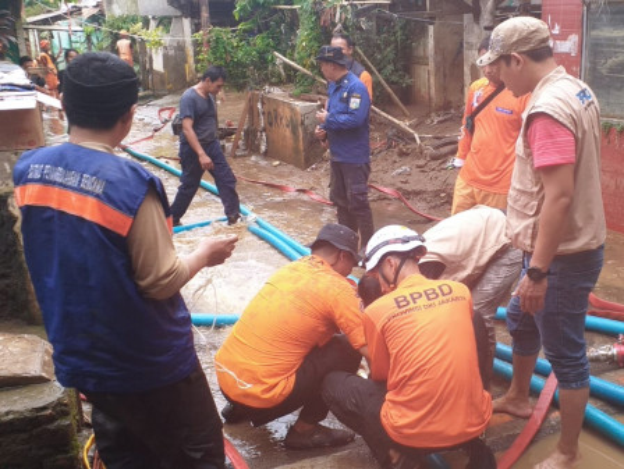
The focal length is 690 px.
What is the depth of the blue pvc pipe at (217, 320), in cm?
535.2
